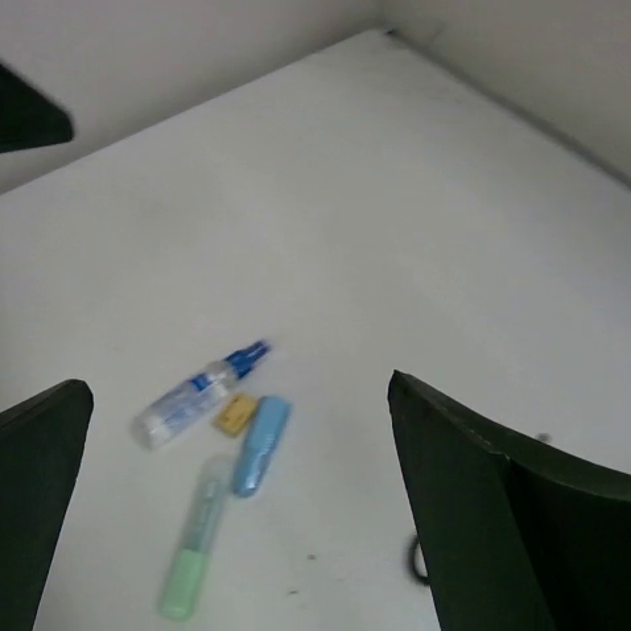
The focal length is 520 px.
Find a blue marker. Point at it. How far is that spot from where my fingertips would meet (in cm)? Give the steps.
Where the fingertips would meet: pixel (239, 388), depth: about 14.9 cm
Blue marker: pixel (268, 425), depth: about 42.4 cm
Ahead = object depth - fingertip depth = 42.4 - 14.9 = 27.5 cm
Right of the fingertips: about 1.4 cm
Down from the fingertips: about 6.6 cm
Distance = sqrt(ahead^2 + right^2 + down^2) = sqrt(27.5^2 + 1.4^2 + 6.6^2) = 28.3 cm
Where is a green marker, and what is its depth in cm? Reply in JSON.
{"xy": [180, 597], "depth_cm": 36.3}
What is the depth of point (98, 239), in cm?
56.4
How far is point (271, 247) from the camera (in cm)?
54.0
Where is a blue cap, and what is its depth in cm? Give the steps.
Pixel: (244, 359)
Edge pixels: (234, 367), (268, 343)
Size in the image = sqrt((268 - 234)^2 + (367 - 343)^2) = 42 px
Real size: about 3.8 cm
Distance = focal length * real size / size in the image = 520 * 3.8 / 42 = 47.0 cm
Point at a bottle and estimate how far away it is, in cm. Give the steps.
Pixel: (182, 405)
Edge pixels: (137, 438), (269, 347)
Size in the image = sqrt((269 - 137)^2 + (438 - 347)^2) = 160 px
Real size: about 13.6 cm
Distance = focal length * real size / size in the image = 520 * 13.6 / 160 = 44.2 cm
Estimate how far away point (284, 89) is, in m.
0.685
